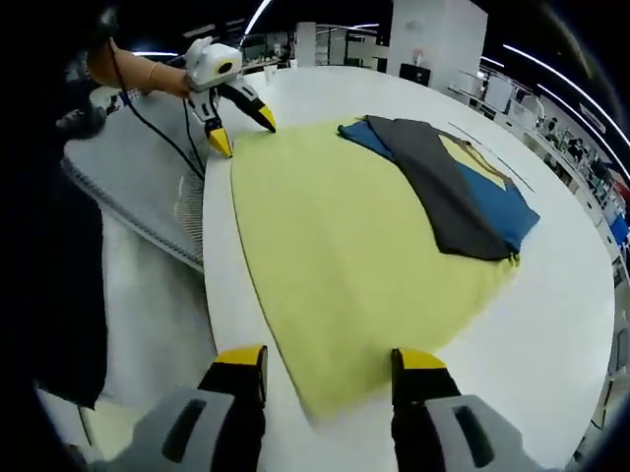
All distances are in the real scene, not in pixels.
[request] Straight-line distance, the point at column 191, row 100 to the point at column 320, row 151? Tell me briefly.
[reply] ~22 cm
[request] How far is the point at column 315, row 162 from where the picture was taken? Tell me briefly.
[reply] The depth is 23 cm.
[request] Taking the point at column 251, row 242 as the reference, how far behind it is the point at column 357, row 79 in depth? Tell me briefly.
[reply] That's about 55 cm.
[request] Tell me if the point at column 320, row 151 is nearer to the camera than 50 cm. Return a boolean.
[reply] true
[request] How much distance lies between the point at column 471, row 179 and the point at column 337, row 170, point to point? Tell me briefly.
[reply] I'd say 19 cm.
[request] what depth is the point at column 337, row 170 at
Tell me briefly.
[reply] The depth is 22 cm.
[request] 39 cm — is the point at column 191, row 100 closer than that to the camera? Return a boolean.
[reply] true
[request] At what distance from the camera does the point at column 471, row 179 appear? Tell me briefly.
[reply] Its depth is about 23 cm.
